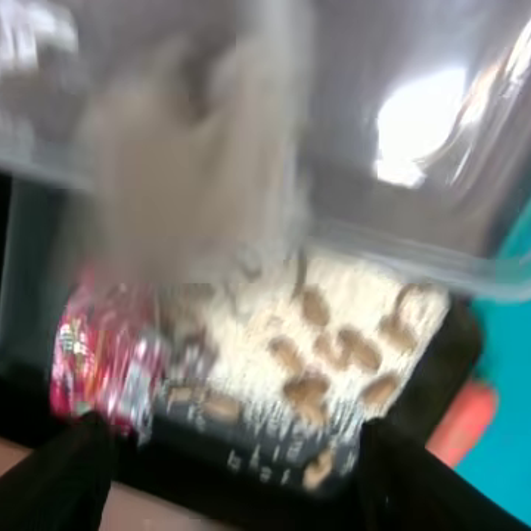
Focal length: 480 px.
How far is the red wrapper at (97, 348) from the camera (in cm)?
29.4
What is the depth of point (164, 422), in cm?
31.6
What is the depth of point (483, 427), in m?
0.25
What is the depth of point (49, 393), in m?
0.32
